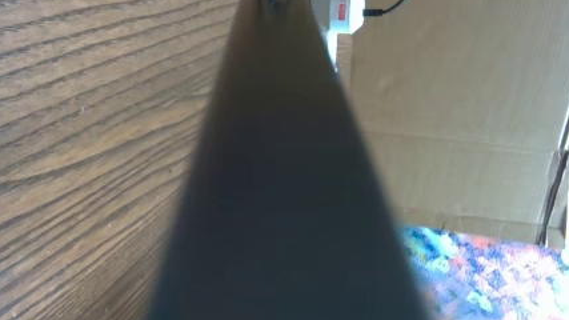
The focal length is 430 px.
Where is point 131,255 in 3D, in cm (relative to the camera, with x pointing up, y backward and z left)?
(-4.8, -21.4, 7.7)

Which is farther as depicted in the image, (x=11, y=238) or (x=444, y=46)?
(x=444, y=46)

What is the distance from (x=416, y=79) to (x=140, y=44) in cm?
77.4

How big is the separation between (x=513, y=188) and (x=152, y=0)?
34.85 inches

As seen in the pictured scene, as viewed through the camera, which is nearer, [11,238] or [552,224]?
[11,238]

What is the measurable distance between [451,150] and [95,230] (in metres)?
0.84

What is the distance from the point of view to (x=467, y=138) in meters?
0.90

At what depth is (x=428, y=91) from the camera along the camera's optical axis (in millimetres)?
891

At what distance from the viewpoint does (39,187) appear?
0.15 m

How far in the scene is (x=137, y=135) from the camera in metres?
0.21

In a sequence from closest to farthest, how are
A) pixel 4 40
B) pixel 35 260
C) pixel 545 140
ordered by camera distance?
pixel 4 40
pixel 35 260
pixel 545 140

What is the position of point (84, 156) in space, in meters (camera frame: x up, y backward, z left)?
(0.001, -0.175, 0.082)

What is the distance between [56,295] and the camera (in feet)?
0.55

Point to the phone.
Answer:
[289, 224]

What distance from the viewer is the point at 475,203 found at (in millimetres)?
931

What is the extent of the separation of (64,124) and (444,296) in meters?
1.01

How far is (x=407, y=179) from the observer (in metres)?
0.96

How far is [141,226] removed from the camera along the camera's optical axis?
0.22m
